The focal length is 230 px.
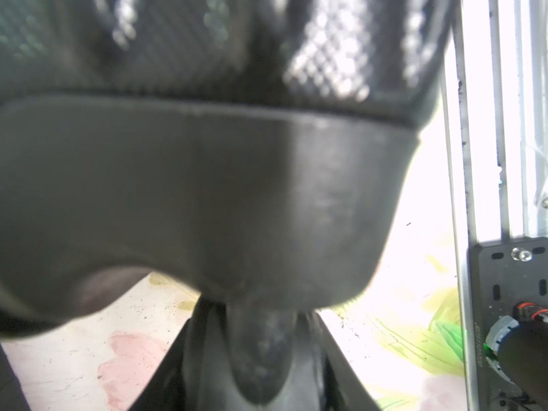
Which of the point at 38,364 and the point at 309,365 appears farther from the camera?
the point at 38,364

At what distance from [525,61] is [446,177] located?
0.371ft

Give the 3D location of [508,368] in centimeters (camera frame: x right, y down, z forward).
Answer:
(22.2, 14.5, 24.3)

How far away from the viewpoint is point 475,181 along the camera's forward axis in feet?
0.810

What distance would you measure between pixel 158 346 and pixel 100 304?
246mm

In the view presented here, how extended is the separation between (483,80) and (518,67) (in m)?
0.029

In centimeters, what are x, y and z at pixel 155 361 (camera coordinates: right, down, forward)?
(-14.3, 17.6, 26.8)

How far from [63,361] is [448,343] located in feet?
1.492

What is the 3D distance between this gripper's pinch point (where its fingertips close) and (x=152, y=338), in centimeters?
23.8

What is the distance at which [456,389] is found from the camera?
280mm

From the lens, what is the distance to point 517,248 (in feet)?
0.803

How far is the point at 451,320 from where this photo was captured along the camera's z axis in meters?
0.267

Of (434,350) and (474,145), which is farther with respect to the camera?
(434,350)

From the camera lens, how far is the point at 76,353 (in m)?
0.267

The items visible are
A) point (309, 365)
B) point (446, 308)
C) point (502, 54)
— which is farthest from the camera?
point (446, 308)

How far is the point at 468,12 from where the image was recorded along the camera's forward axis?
0.737ft

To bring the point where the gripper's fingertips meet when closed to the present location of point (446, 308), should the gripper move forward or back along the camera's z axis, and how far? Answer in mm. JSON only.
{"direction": "forward", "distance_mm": 169}

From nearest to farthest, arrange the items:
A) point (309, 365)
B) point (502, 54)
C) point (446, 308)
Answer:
point (309, 365)
point (502, 54)
point (446, 308)

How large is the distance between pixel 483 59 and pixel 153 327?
42.7cm

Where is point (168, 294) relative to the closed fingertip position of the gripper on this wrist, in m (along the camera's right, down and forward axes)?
(-0.113, 0.047, 0.160)

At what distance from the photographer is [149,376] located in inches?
10.67

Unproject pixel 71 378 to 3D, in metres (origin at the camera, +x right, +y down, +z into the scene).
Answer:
(-0.257, 0.206, 0.272)

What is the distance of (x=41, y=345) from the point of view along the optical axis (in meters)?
0.265

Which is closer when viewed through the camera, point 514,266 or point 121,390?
point 514,266

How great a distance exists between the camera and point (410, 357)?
0.272 meters

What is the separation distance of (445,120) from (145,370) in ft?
1.373

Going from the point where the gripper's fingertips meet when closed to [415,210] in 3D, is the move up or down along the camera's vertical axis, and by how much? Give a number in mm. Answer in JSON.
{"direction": "up", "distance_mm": 44}
